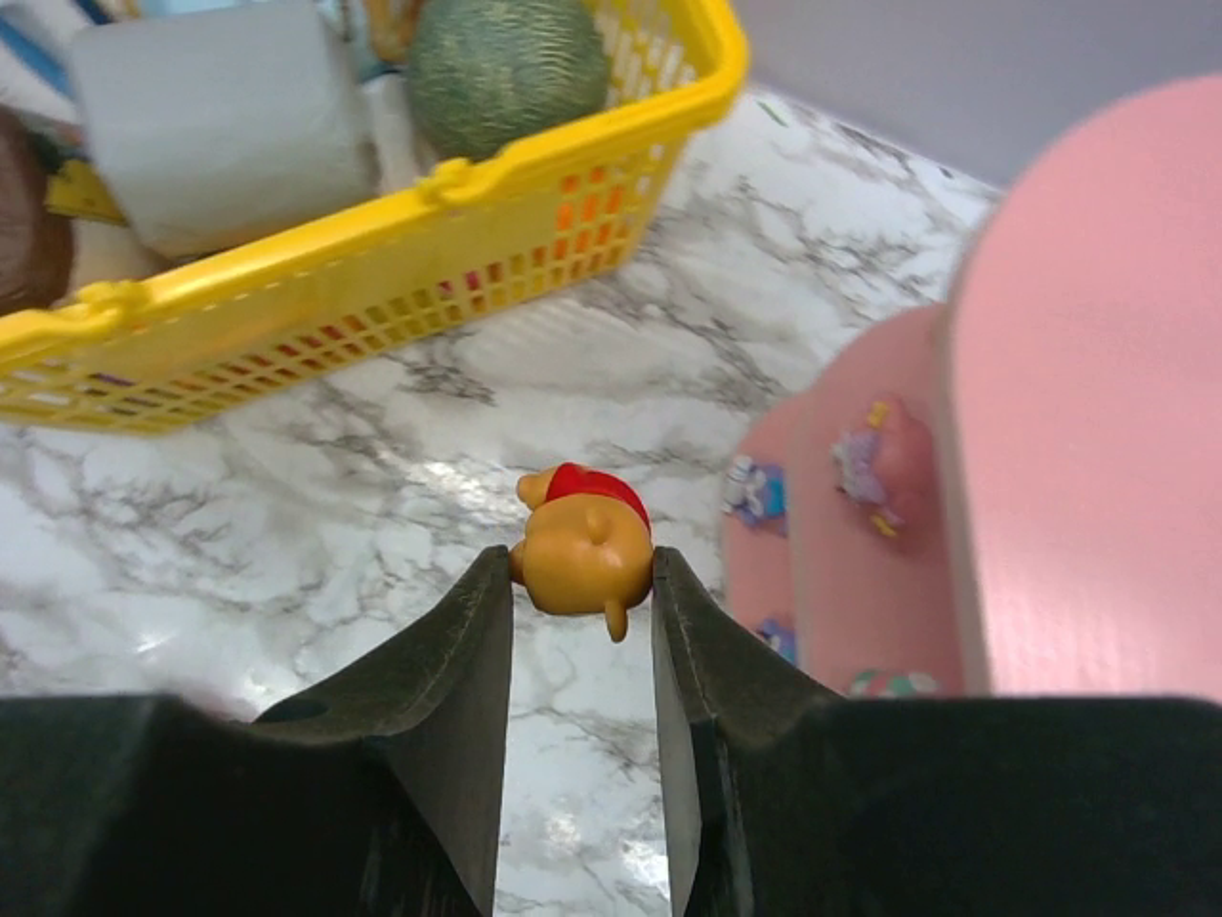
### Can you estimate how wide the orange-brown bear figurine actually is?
Roughly 1.0 inches

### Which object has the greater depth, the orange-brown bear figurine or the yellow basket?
The yellow basket

